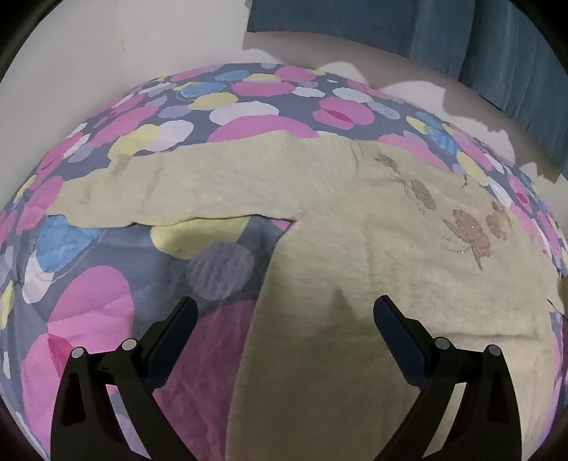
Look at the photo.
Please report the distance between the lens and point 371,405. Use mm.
The camera is 99 mm from point 371,405.
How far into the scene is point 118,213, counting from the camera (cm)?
About 18.5 cm.
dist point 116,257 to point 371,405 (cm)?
roughly 23.3 cm
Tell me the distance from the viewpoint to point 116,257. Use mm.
Around 155 mm.
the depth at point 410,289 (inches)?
Roughly 6.2 in.
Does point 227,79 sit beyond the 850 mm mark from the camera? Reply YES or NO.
NO
